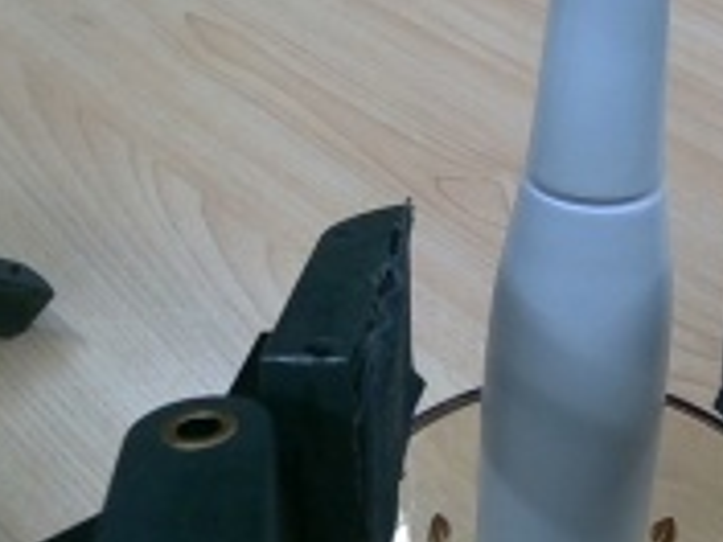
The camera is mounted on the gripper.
Operator: In terms of depth, which comes first from the camera: the point at (264, 75) or the point at (203, 371)?
Robot: The point at (203, 371)
Operator: Depth estimate for the point at (708, 375), please.
Robot: 23.4 cm
Operator: Checking: how far is the point at (203, 371) from the point at (125, 248)?
Robot: 5.2 cm
Operator: Range to the point at (30, 400)?
Robot: 25.8 cm
Operator: How long would a straight line from the point at (75, 137) to the point at (88, 43) be?
Robot: 4.6 cm
Operator: Checking: how far is the point at (708, 375) from the point at (30, 400)?
Robot: 18.4 cm
Operator: Guess how far the point at (75, 137) is from the lens.
Robot: 31.0 cm
Operator: Work out how far the point at (125, 248) is from the camera's viewpoint.
Robot: 28.2 cm
